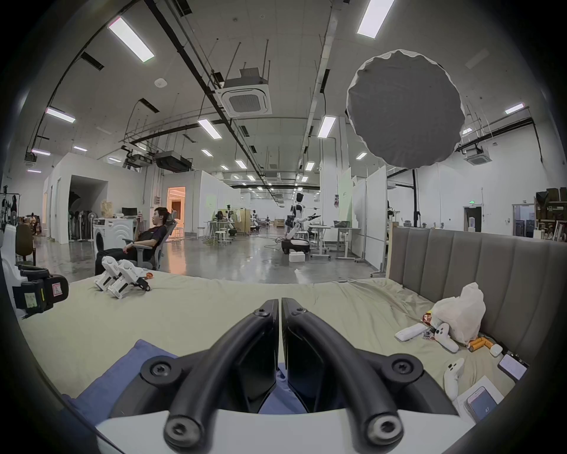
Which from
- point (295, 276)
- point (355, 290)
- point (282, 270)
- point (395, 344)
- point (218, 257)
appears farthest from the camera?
point (218, 257)

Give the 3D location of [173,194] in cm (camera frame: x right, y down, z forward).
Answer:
(-489.5, -144.9, 635.9)

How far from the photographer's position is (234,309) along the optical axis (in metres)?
0.645

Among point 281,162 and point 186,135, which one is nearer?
point 186,135

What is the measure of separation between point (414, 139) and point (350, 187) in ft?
9.853

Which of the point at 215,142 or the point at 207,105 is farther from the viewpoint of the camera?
the point at 215,142

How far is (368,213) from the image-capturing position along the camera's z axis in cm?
310.9

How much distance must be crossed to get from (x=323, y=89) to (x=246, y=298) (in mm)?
5064

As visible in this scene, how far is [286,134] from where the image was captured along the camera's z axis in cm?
638.3

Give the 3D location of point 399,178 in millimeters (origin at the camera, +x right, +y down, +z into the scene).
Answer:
(6029, -2569, 7153)

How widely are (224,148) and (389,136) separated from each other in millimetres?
7373

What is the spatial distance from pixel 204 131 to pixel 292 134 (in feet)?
12.025

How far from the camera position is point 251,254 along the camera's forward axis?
13.300ft

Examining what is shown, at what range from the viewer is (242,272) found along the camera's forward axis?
2.736 meters

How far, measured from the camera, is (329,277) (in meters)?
2.489

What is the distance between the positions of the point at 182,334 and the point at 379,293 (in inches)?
35.25

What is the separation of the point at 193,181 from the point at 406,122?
7391mm

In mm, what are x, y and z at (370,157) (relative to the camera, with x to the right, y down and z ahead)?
(3955, -3170, 6595)

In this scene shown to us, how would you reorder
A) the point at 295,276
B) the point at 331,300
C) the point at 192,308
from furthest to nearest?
the point at 295,276
the point at 331,300
the point at 192,308

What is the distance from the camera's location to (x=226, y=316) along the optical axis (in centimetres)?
58.1

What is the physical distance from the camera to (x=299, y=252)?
11.742ft

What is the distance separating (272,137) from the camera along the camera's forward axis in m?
6.580

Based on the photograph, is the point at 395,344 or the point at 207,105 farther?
the point at 207,105
